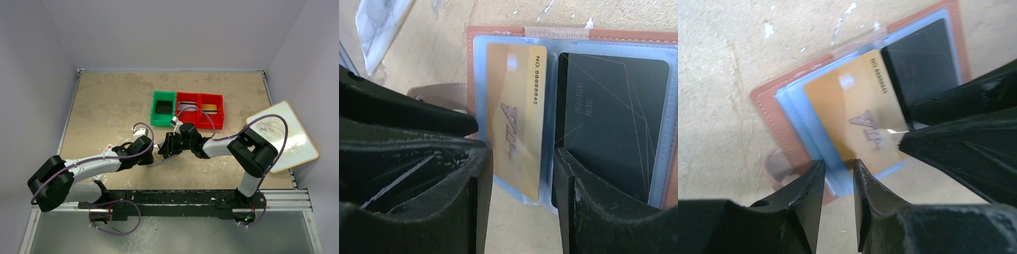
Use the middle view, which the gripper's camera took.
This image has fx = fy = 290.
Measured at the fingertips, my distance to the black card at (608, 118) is 4.8 cm.
